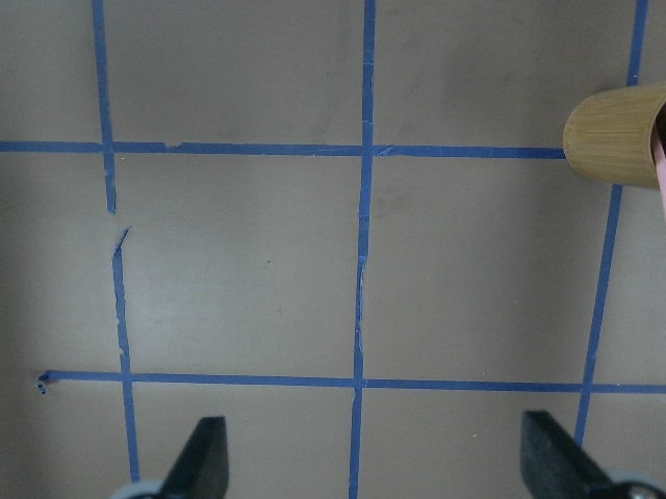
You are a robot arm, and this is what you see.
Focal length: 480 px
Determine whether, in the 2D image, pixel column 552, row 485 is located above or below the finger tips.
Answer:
In the 2D image, pixel column 552, row 485 is below the finger tips.
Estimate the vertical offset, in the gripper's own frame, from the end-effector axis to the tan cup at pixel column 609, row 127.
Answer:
In the end effector's frame, the vertical correction needed to align with the tan cup at pixel column 609, row 127 is 12.8 cm up.
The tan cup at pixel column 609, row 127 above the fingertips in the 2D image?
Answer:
Yes.
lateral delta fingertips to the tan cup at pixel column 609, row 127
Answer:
Seen from the wrist camera, the tan cup at pixel column 609, row 127 is offset from the fingertips by 19.8 cm to the right.
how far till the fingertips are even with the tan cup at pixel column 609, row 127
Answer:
The tan cup at pixel column 609, row 127 lies ahead of the gripper tips, along the gripper axis, by 22.7 cm.
